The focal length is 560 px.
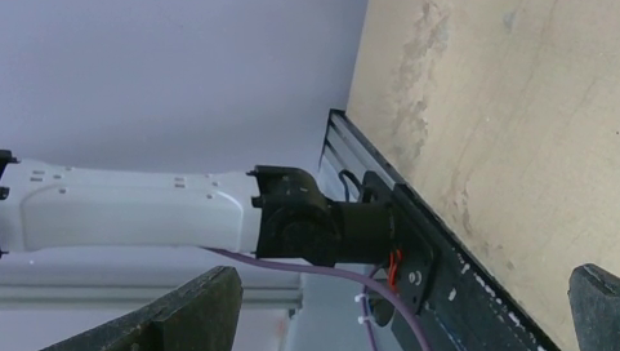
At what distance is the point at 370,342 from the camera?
0.60 m

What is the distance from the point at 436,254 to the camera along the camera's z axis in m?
0.48

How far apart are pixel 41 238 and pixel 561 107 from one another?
0.39 meters

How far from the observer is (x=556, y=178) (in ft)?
1.14

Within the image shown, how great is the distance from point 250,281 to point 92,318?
0.23 meters

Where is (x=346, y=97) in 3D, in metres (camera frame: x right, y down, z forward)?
(0.055, -0.111, 0.814)

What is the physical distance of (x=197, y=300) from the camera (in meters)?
0.12

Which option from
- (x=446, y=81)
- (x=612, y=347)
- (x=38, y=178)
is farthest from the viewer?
(x=446, y=81)

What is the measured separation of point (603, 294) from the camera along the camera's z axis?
0.11 m

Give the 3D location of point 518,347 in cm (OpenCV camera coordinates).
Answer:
(14.4, 11.9, 36.1)

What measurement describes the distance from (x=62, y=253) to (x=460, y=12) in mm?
630

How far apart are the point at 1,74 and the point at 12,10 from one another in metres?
0.08

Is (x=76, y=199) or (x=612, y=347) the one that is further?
(x=76, y=199)

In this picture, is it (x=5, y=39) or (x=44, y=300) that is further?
(x=44, y=300)

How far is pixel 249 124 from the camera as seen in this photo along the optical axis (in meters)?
0.81

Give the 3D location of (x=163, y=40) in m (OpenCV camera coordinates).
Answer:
(-0.177, -0.166, 0.746)

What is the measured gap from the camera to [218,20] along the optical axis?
2.448 feet

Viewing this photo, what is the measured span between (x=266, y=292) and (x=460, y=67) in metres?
0.55

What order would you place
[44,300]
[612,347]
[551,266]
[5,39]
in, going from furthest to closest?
[44,300] > [5,39] > [551,266] > [612,347]

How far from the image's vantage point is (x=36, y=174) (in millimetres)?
470

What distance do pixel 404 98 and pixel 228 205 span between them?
0.23 meters

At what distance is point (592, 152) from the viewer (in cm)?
31.6

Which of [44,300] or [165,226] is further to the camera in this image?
[44,300]
